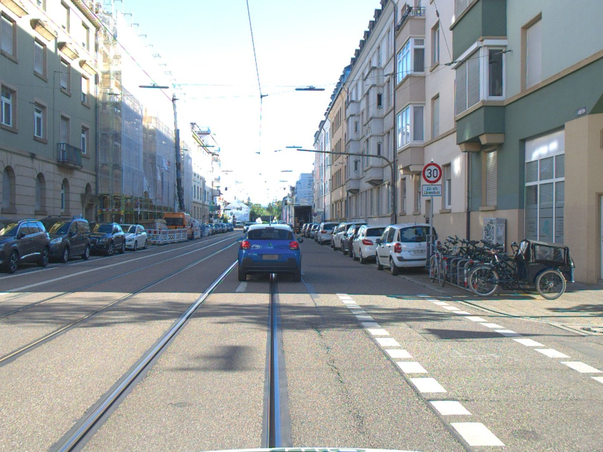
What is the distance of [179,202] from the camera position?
220ft

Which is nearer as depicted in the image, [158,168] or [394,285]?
[394,285]

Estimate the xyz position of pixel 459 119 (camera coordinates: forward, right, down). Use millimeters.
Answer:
(23236, 5983, -3868)

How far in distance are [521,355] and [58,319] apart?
268 inches

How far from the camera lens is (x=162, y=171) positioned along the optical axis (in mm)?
56982

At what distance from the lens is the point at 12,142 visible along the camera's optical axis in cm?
2822

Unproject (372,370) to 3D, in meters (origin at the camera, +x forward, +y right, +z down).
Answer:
(6.41, 0.74, 1.44)

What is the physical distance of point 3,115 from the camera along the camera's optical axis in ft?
90.8

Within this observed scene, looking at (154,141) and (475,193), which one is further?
(154,141)

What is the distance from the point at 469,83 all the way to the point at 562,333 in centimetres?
1491

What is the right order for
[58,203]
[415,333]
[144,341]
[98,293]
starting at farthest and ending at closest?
[58,203]
[98,293]
[415,333]
[144,341]

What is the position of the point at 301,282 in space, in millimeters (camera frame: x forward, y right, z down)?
(15469, 1, 1362)

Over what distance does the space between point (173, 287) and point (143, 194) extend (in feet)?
118

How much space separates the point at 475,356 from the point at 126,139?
39.2 metres

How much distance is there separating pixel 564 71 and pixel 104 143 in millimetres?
35643

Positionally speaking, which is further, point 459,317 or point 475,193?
point 475,193

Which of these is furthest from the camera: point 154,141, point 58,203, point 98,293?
point 154,141

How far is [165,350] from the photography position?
733cm

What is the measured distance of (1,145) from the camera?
26.9m

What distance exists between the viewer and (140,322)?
9202 millimetres

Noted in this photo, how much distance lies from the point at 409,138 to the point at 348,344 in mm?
24744

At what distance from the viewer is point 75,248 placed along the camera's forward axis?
25653 mm

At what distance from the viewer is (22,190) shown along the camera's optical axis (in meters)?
29.3
